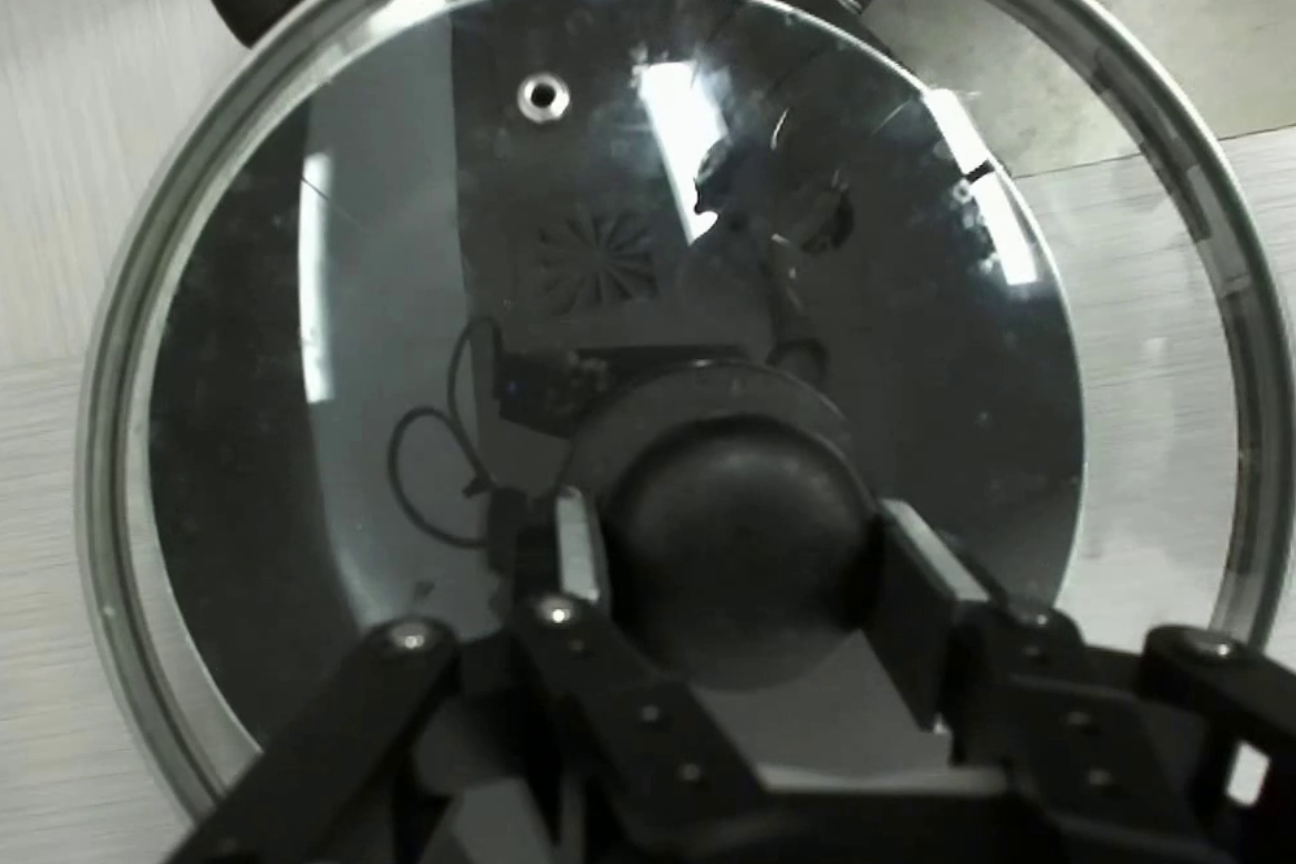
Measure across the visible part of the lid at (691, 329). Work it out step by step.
True size ≈ 26.5 cm
Edge pixels: (84, 427), (1256, 238)
Size in the image = sqrt((1256 - 84)^2 + (427 - 238)^2) = 1187 px
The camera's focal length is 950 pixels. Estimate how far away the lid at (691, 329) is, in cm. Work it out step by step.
Distance = focal length * true size / size in the image = 950 * 26.5 / 1187 = 21.2 cm
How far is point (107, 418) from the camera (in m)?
0.220
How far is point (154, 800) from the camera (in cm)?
38.7
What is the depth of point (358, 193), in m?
0.212
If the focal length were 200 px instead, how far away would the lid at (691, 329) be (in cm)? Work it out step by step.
Distance = focal length * true size / size in the image = 200 * 26.5 / 1187 = 4.5 cm
